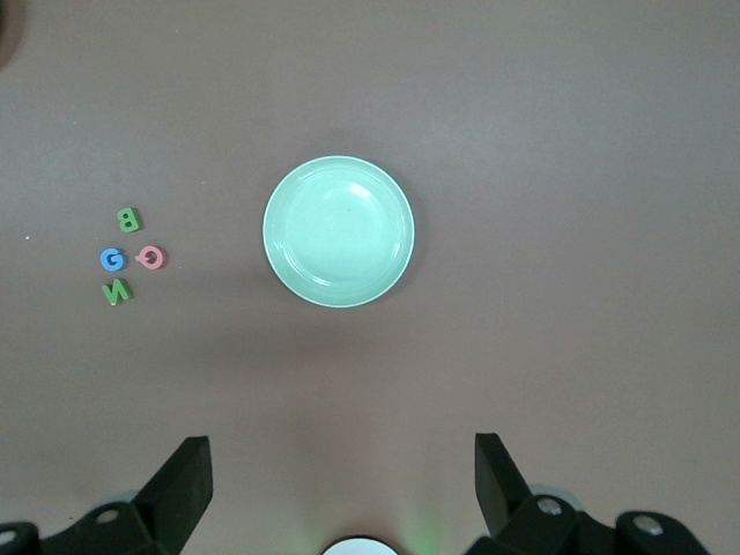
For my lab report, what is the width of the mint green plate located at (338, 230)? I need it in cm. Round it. About 20 cm
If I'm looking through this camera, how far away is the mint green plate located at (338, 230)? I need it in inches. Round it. About 24 in
